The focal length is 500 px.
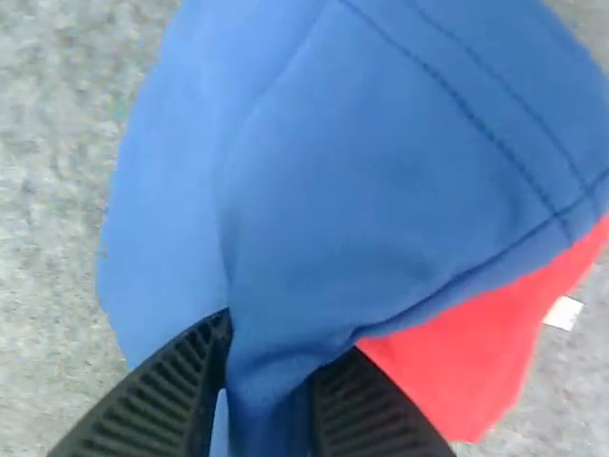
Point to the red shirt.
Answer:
[478,365]

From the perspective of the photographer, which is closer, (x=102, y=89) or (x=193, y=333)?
(x=193, y=333)

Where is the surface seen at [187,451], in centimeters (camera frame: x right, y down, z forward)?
(-2.0, 3.8, 8.4)

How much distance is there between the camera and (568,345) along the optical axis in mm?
256

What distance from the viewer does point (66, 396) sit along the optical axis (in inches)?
9.32

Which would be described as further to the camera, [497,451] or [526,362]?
[497,451]

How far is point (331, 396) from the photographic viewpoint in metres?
0.099

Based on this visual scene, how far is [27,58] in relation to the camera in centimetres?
19.8

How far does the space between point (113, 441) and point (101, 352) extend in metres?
0.163

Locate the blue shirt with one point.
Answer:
[399, 164]

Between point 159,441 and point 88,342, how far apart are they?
0.165 metres

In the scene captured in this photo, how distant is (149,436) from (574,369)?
24.3cm

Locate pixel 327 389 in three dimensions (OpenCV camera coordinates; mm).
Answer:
(5, 32, 101)

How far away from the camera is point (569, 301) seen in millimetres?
225

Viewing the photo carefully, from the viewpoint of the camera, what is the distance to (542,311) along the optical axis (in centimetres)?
20.9

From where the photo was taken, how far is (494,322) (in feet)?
0.675

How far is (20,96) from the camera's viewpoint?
202 mm

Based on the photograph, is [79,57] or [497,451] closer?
[79,57]
